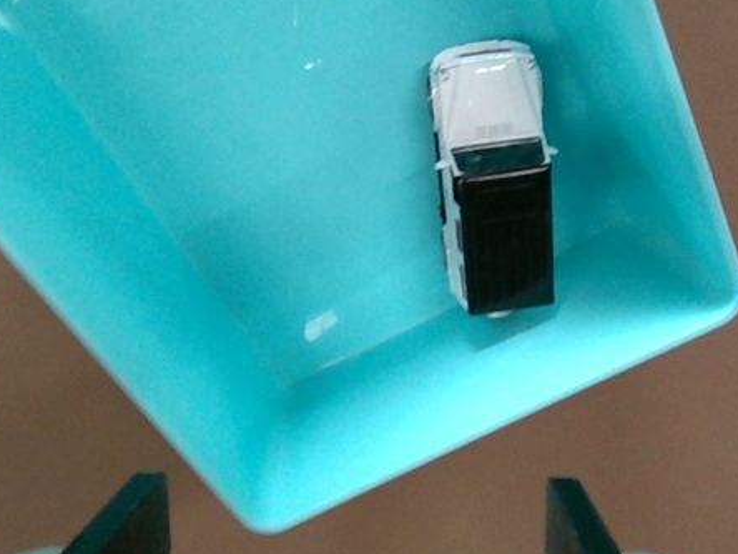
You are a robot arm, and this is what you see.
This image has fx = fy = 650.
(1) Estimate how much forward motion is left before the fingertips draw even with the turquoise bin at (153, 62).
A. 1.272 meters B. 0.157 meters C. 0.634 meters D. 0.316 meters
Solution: B.
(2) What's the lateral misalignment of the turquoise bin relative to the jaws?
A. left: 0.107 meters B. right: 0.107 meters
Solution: A.
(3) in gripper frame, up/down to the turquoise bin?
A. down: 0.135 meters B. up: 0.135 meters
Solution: B.
